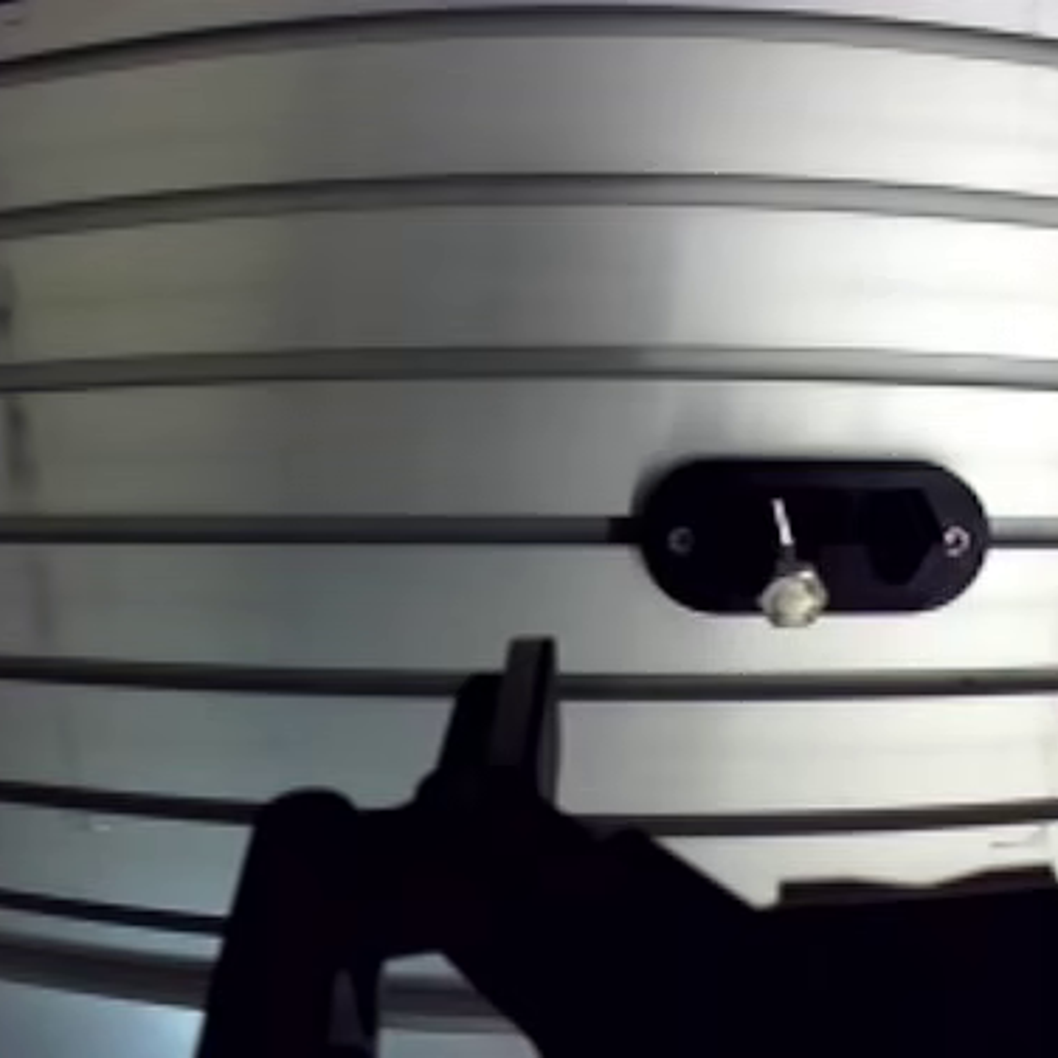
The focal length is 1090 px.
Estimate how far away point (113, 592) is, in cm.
32.2
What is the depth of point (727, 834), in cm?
35.0
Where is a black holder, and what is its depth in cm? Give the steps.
Location: (896, 536)
Opposite edges: (631, 543), (989, 543)
Size in pixels = 989 - 631 = 358 px
Real size: about 10.7 cm
Distance from the camera = focal length * real size / size in pixels = 1090 * 10.7 / 358 = 32.6 cm
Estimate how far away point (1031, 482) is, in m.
0.319
